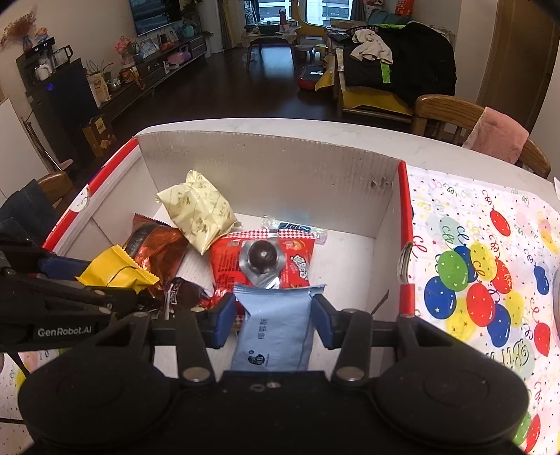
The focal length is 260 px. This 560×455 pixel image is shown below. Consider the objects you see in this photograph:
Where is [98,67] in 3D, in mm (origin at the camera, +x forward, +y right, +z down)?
(1782, -1831, -1774)

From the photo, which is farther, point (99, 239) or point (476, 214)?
point (476, 214)

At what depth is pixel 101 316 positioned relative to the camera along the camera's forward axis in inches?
4.32

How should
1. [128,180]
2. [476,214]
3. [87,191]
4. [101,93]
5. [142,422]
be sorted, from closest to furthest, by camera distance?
[142,422] < [87,191] < [128,180] < [476,214] < [101,93]

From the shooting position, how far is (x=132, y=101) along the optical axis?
2.132m

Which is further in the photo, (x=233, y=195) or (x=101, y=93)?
(x=101, y=93)

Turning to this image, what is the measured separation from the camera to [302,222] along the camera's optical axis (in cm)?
28.6

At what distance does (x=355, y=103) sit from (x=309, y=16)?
3194mm

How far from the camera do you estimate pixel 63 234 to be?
17.8 cm

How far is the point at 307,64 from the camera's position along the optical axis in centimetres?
279.9

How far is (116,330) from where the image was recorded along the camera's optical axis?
0.074 meters

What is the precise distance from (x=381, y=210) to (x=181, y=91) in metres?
3.003

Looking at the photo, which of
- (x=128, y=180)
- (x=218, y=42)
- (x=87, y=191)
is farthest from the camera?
(x=218, y=42)

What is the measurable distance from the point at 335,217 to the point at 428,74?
1693mm

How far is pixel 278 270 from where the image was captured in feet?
0.644

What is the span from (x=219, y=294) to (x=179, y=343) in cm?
11.5

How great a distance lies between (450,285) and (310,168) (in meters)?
0.194

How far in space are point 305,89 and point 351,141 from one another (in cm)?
222.7

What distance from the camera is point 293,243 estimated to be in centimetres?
23.0

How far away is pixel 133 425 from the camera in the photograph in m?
0.035

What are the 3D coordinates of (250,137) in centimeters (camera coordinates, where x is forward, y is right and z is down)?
(22.4, -2.2, -9.2)

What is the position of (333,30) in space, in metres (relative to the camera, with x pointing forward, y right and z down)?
(2.145, 0.648, -2.296)

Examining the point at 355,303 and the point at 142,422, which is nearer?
the point at 142,422
